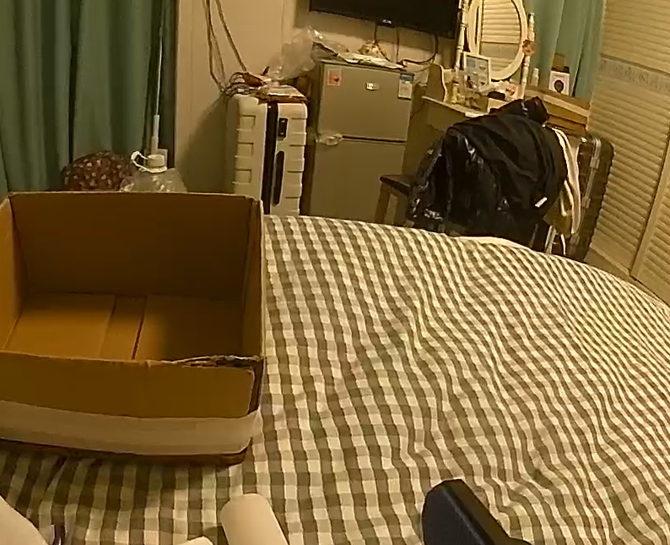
How much greater is the camera distance to the suitcase at (265, 146) than to the spot at pixel (170, 332)?
Answer:
59.5 inches
Can you tell how far the small fridge at (358, 150) is from the camera?
Answer:
83.3 inches
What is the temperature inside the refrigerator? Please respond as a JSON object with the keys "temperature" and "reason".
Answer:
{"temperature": null, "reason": "The temperature inside the refrigerator cannot be determined from the photograph."}
Camera distance of the spot at pixel (620, 286)?
Answer:
29.1 inches
I want the one farther from the camera, the spot at pixel (451, 195) or the checked duvet at (463, 404).
Answer:
the spot at pixel (451, 195)
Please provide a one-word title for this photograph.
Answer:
Bedroom
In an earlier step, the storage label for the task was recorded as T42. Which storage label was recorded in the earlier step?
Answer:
The storage label recorded in the earlier step was T42.
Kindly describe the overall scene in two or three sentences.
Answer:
An open, empty cardboard box rests on a bed with a checked cover. Behind the bed stand a white suitcase, a refrigerator and a chair piled with dark clothing. Green curtains hang at the left, and an oval mirror stands near the back of the room.
